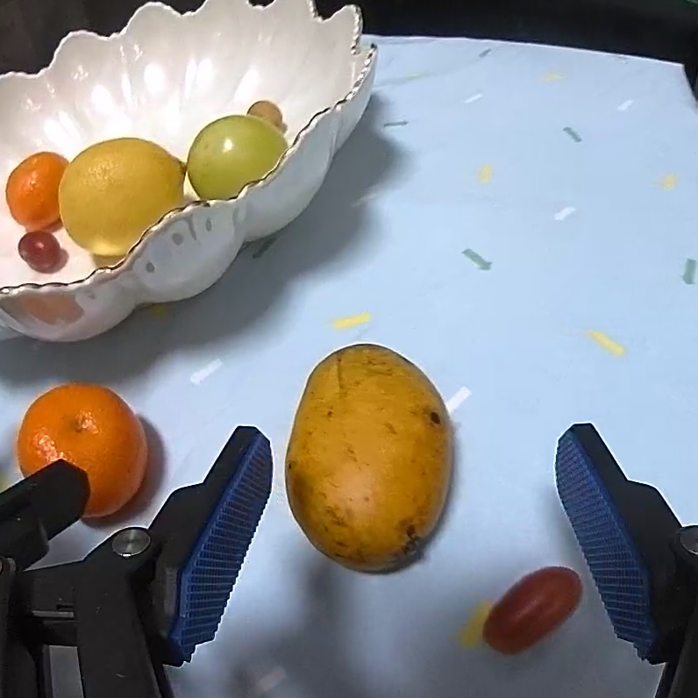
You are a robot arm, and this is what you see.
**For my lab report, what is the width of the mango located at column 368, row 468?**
4.7 centimetres.

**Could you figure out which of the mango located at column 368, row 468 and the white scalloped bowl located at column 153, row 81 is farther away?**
The white scalloped bowl.

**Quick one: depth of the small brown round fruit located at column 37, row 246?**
22.5 centimetres.

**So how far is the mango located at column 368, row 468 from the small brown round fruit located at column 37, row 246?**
21.1 centimetres.

